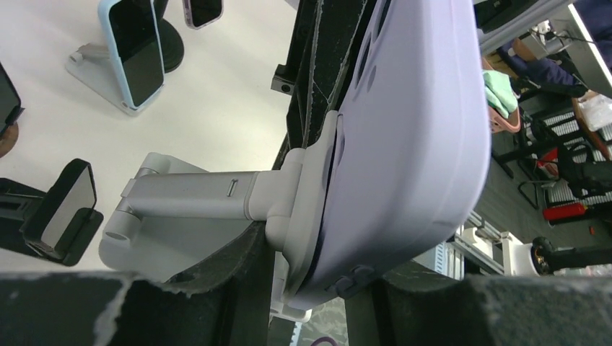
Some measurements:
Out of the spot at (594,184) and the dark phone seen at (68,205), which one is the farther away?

the spot at (594,184)

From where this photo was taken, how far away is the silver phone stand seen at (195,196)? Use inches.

5.1 in

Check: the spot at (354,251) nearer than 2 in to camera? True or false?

false

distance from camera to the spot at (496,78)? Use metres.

0.884 m

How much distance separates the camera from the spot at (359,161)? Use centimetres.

7.9 cm

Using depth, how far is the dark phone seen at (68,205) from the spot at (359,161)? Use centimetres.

30.0 cm

